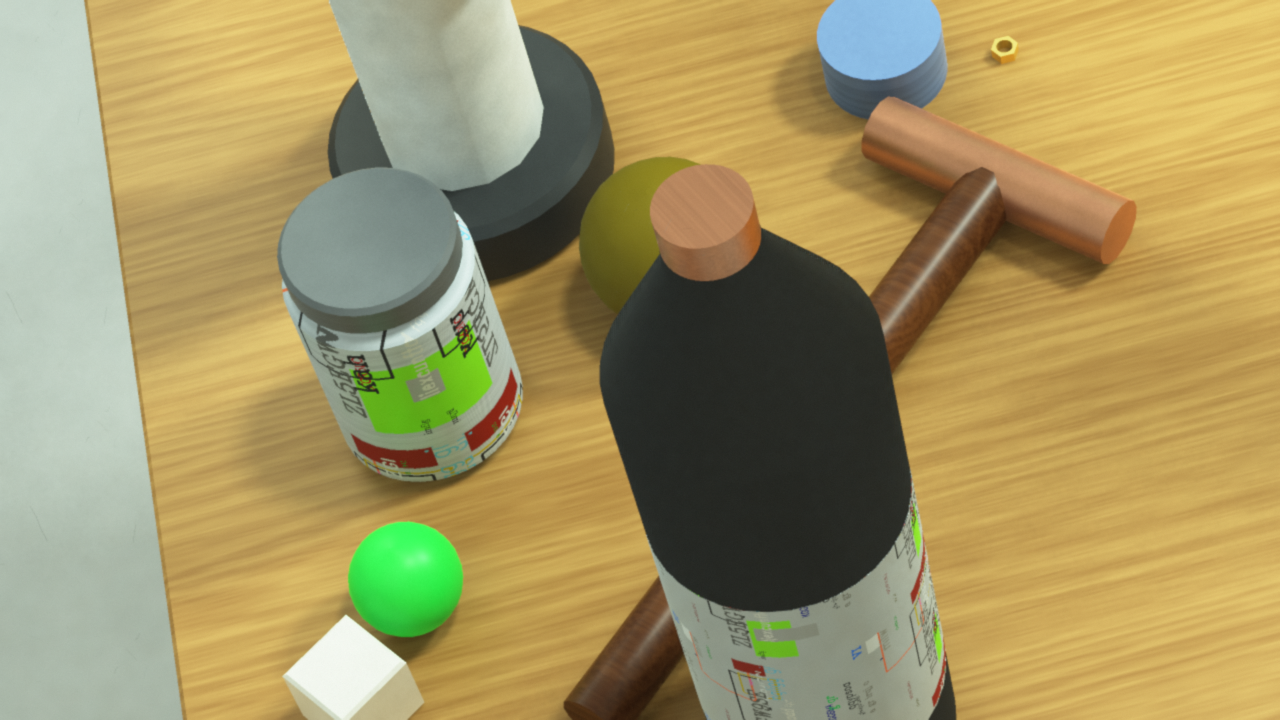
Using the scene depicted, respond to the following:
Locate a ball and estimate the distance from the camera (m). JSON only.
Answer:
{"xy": [405, 579], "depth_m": 1.235}

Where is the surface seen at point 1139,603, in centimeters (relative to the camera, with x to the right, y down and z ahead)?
(18.1, 8.8, 122.2)

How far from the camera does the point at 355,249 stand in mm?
1228

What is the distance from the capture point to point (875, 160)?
52.91 inches

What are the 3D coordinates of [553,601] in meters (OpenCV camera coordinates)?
(-0.032, 0.091, 1.265)

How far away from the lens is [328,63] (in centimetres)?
143.5

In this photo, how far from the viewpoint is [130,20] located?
4.818 ft

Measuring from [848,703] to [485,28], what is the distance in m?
0.32

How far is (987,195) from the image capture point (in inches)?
51.46

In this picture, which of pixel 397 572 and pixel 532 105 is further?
pixel 532 105

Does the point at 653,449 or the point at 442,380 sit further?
the point at 442,380

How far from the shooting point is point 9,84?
2669 millimetres

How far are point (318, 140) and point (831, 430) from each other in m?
0.47

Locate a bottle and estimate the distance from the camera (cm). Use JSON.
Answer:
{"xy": [772, 470], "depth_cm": 100.2}

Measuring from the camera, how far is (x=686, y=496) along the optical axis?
1.02 meters

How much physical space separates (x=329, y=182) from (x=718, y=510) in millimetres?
290

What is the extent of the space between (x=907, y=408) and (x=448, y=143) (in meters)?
0.21

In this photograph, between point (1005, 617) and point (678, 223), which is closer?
point (678, 223)

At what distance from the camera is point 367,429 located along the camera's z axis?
50.20 inches
